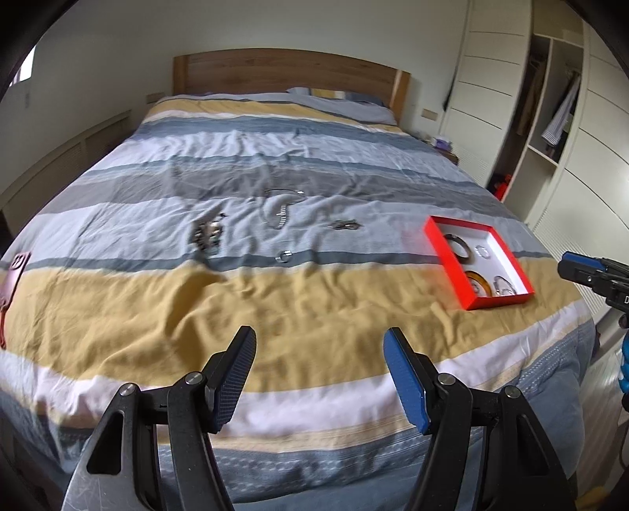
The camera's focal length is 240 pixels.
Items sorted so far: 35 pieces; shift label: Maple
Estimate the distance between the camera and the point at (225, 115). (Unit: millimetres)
about 1031 mm
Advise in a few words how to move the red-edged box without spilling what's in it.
Grip its rim and keep it level.
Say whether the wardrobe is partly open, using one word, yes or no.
Yes
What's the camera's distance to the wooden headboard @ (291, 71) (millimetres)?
about 1339 mm
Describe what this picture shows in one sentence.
A robot gripper with blue-padded jaws faces a bed with a striped cover, on which lie several small jewellery-like items and a red-edged box holding rings or bangles, with a partly open wardrobe to the right.
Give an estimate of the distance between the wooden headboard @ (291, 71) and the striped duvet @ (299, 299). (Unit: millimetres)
about 1817 mm
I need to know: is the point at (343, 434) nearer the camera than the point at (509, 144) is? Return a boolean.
true
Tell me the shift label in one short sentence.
The shift label is Maple.
